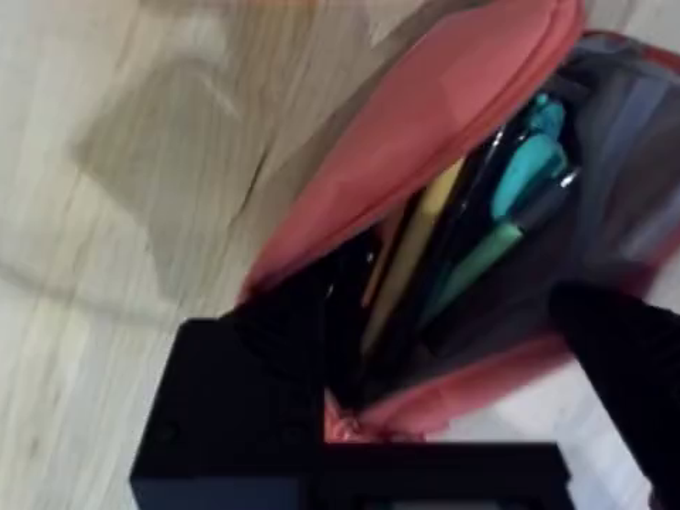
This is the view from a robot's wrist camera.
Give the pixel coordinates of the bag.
(439, 128)
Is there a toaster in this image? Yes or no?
no
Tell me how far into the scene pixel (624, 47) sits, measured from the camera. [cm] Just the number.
21.0
